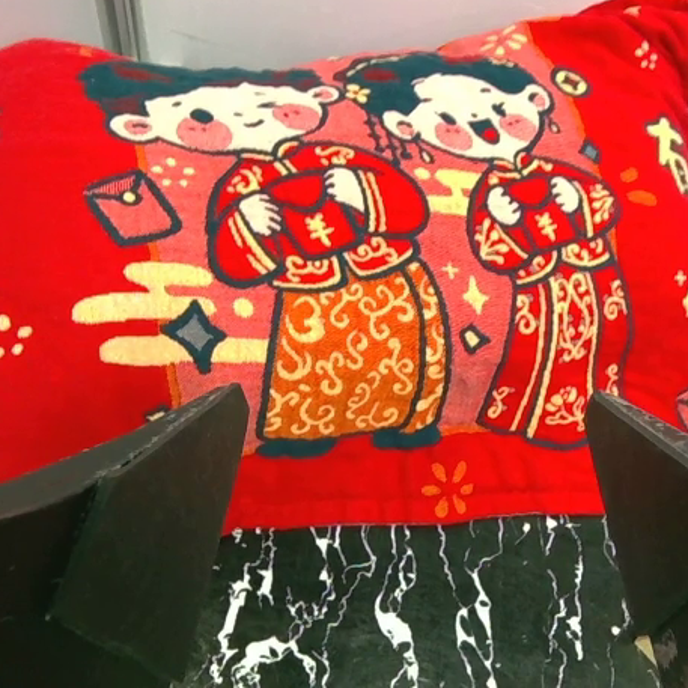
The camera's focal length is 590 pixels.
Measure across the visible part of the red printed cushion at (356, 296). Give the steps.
True size ≈ 34.9 cm
Edges: (338, 59), (373, 521)
Size in pixels = √((373 - 338)² + (521 - 59)²) = 463 px
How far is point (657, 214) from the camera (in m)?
0.453
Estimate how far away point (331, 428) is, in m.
0.381
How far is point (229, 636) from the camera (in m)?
0.352
